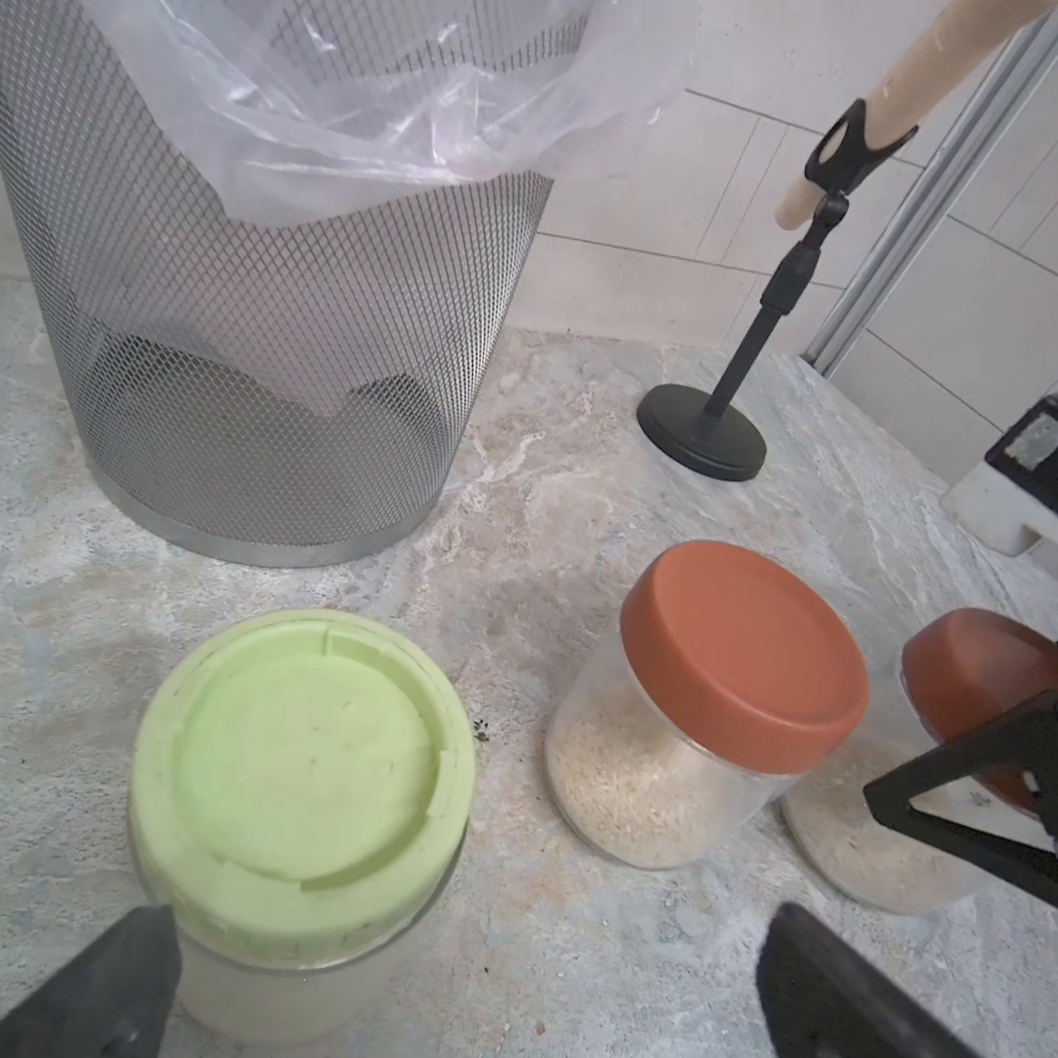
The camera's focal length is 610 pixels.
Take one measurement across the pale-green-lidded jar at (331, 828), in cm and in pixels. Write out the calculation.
True size ~ 6.8 cm
Edge pixels: (130, 815), (462, 837)
Apparent size = sqrt((462 - 130)**2 + (837 - 815)**2) = 333 px
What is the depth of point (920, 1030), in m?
0.067
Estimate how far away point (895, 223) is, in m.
0.698
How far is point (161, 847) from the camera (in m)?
0.122
